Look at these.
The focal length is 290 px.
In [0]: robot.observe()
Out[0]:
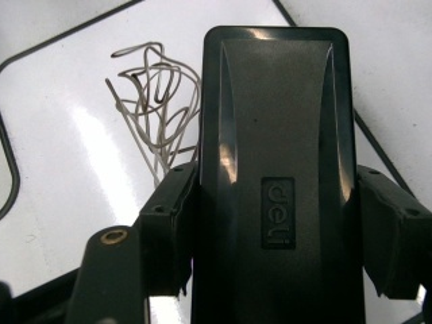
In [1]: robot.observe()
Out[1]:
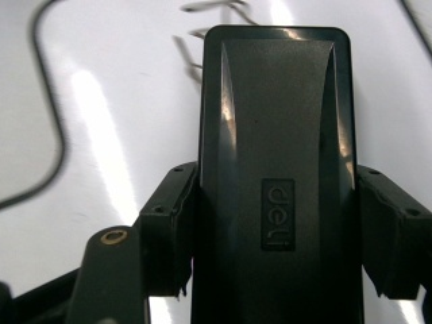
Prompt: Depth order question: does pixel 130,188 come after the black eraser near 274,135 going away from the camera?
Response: yes

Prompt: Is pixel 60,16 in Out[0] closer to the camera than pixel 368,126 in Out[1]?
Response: no

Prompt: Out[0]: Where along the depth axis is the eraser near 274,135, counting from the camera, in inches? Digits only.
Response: 3

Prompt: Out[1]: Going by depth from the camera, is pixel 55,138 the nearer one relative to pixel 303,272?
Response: no

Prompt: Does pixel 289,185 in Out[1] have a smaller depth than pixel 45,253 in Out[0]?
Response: yes

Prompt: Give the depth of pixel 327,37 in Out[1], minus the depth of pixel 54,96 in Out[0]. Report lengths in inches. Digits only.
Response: -3

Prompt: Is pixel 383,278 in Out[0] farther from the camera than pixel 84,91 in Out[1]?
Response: no

